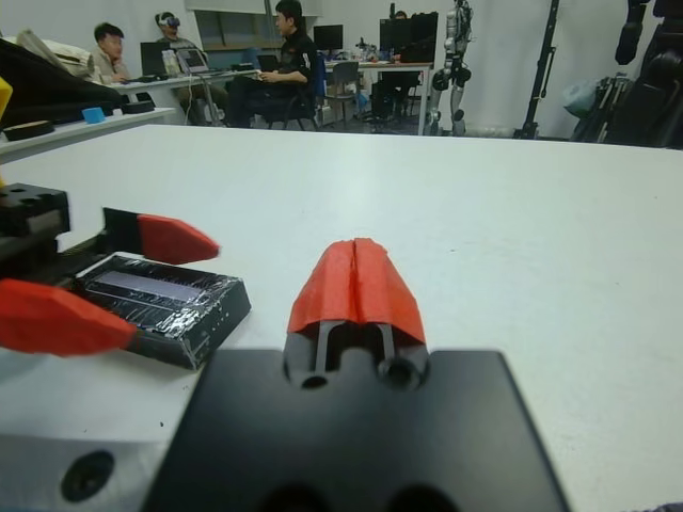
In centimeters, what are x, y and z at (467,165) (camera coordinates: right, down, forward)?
(16.5, -15.7, 45.3)

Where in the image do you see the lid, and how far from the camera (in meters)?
(160, 299), 0.188 meters

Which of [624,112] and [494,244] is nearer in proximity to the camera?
[494,244]

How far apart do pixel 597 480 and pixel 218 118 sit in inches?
122.35

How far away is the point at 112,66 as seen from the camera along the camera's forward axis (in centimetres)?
220.8

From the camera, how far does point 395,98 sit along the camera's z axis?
9.528ft

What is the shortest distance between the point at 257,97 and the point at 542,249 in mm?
2684

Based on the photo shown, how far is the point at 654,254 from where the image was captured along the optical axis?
0.254m

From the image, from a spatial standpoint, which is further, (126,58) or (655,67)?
(126,58)

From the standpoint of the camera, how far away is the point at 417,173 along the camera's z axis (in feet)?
1.436

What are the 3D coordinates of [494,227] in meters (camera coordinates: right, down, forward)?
(0.135, -0.046, 0.302)

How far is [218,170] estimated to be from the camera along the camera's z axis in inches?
18.72

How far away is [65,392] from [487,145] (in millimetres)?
607

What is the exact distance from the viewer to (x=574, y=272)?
0.239 meters

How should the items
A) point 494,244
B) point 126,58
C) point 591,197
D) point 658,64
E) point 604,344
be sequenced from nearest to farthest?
point 604,344 < point 494,244 < point 591,197 < point 658,64 < point 126,58

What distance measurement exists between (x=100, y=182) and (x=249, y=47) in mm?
3613

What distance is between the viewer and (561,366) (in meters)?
0.171

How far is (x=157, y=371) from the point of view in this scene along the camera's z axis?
17.7 centimetres
